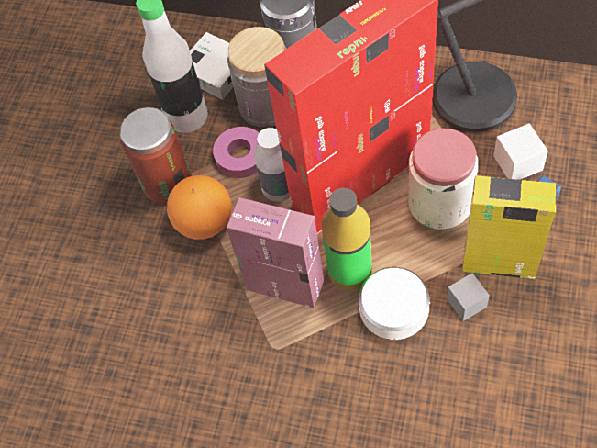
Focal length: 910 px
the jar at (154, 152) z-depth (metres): 1.13
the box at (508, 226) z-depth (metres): 1.02
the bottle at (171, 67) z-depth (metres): 1.16
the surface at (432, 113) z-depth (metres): 1.26
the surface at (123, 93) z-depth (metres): 1.33
